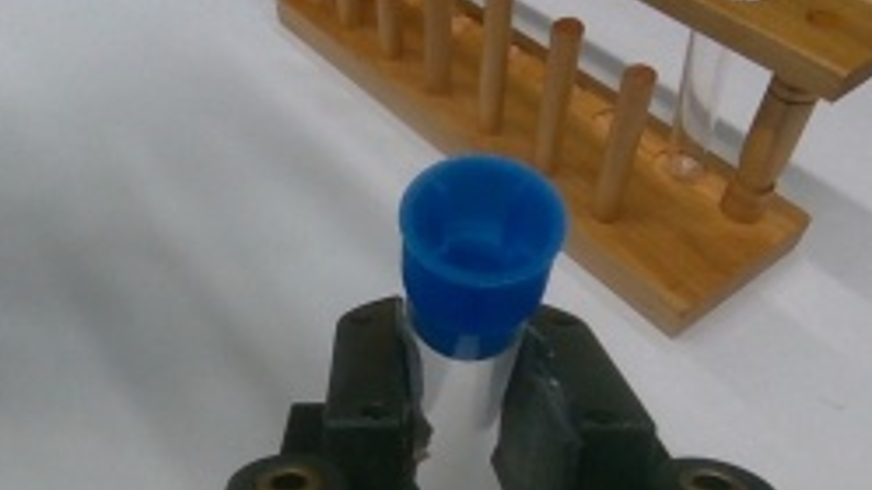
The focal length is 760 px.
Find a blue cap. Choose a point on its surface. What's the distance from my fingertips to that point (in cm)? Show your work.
Where the fingertips would meet: at (440, 369), depth ≈ 11.2 cm
Blue cap: at (481, 250), depth ≈ 6.9 cm
Forward = object depth − fingertip depth = 6.9 − 11.2 = -4.3 cm
Right of the fingertips ≈ 0.0 cm
Down from the fingertips ≈ -1.3 cm
Straight-line distance = √(forward² + right² + down²) = √((-4.3)² + 0.0² + (-1.3)²) = 4.5 cm
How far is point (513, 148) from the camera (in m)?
0.283
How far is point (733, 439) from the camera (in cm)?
22.5
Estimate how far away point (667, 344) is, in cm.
24.7
